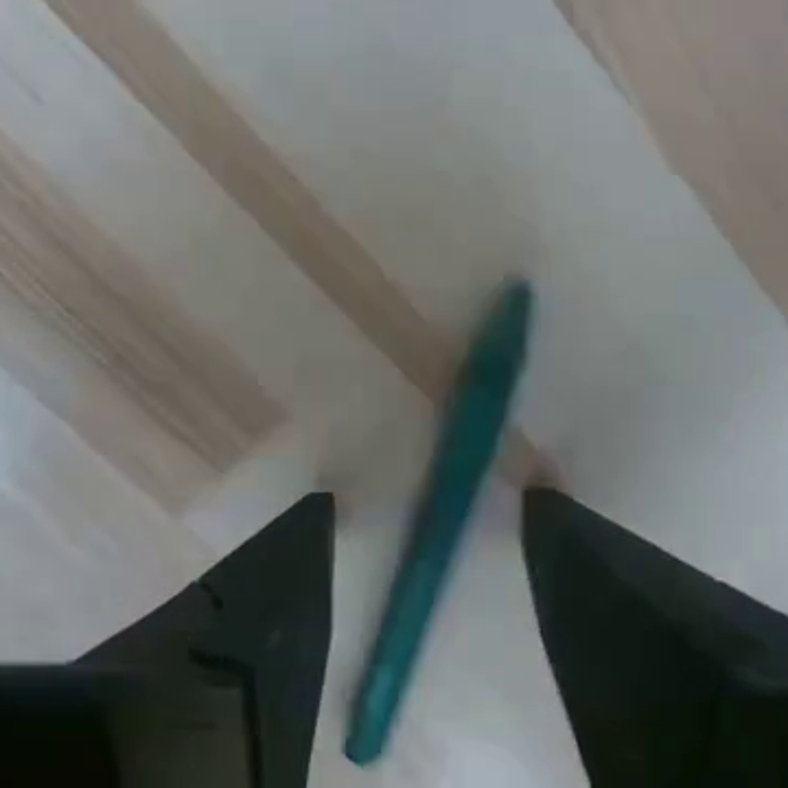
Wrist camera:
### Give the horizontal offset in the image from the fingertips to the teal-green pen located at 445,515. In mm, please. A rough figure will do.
right 2mm

